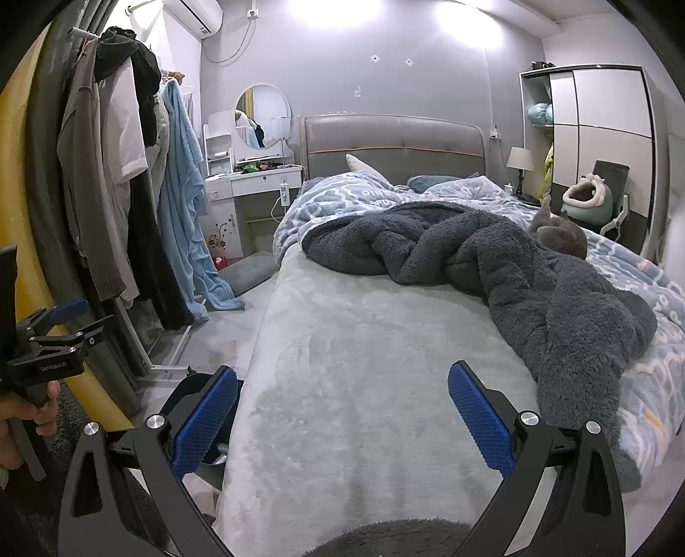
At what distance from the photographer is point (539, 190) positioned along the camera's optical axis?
6.598 feet

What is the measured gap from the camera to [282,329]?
0.451 m

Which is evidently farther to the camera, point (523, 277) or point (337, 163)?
point (337, 163)

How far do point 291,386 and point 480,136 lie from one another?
7.811ft

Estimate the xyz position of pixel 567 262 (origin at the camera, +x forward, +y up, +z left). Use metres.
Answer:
(0.373, 0.052, -0.443)

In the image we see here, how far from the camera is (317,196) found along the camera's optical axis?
117.1cm

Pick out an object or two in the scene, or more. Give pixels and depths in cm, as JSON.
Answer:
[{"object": "grey bed sheet", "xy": [364, 343], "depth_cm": 39.3}, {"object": "grey cat", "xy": [561, 236], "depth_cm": 57.3}, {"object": "dark fleece blanket", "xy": [514, 266], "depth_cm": 38.3}]

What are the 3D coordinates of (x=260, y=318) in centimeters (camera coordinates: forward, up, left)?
(127.5, -14.8, 41.3)

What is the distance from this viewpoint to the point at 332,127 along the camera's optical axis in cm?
164.8

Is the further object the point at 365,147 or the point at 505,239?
the point at 365,147

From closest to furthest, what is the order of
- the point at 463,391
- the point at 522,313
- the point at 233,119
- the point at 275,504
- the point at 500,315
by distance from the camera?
the point at 463,391, the point at 275,504, the point at 522,313, the point at 500,315, the point at 233,119

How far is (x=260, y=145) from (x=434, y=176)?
4.402ft

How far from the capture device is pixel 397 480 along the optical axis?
7.74 inches

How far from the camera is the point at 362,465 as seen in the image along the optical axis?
21.6 cm

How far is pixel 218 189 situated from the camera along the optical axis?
156.7 cm

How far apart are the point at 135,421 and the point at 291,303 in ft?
2.722

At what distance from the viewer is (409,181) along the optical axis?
70.91 inches

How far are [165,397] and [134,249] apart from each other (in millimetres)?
579
